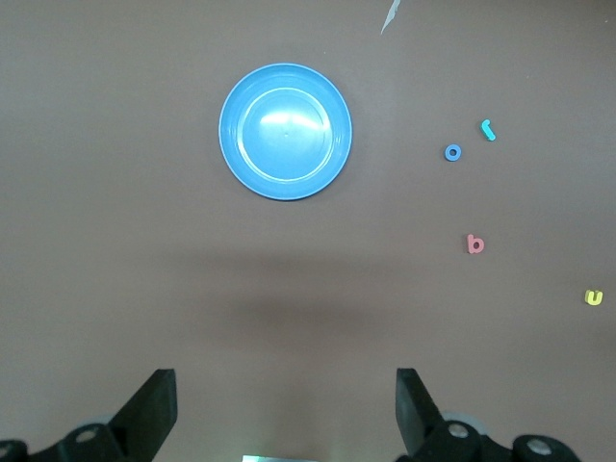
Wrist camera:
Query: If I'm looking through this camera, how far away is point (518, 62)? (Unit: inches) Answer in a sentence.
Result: Measured from the camera, point (518, 62) is 21.9 in away.
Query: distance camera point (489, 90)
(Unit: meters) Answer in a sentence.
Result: The camera sees point (489, 90) at a depth of 0.563 m.
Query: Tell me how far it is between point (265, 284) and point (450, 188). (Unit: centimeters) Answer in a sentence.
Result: Going straight from point (265, 284) to point (450, 188) covers 33.6 cm.
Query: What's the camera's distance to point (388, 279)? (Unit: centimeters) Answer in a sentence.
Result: In camera coordinates, point (388, 279) has a depth of 61.4 cm.
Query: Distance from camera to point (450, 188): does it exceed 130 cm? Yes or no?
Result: No
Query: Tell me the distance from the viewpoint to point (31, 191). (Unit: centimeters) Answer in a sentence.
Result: Point (31, 191) appears at a camera distance of 58.9 cm.
